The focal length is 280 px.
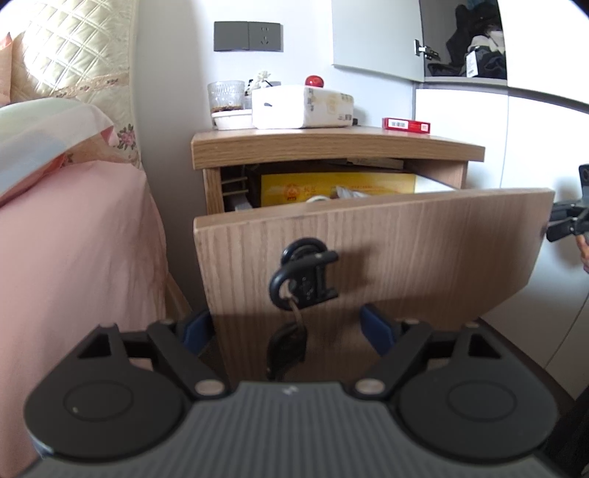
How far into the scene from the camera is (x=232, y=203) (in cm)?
28.2

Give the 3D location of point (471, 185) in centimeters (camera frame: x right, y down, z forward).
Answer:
(51.6, -16.9, 64.6)

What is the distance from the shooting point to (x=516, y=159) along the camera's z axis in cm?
48.4

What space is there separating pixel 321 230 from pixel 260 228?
28 millimetres

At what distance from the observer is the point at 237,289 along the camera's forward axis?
0.378 feet

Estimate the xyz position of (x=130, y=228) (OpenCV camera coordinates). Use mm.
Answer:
(-188, -18, 275)

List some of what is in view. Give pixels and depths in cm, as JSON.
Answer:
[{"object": "drawer", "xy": [368, 254], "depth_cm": 13.5}, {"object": "bed", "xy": [74, 238], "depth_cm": 15.8}, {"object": "padlock", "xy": [304, 273], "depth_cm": 11.6}, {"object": "nightstand", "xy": [331, 145], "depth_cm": 24.6}]

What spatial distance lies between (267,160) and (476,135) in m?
0.677

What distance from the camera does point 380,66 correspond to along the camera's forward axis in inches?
25.69

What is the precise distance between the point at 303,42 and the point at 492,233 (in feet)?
2.222

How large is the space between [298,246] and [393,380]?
0.069m

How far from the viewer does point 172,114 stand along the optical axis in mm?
549

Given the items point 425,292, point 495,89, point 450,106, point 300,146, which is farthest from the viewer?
point 450,106

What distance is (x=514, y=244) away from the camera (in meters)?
0.197

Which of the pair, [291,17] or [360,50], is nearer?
[291,17]

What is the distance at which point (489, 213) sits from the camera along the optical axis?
0.164 m

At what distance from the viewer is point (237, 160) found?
8.81 inches
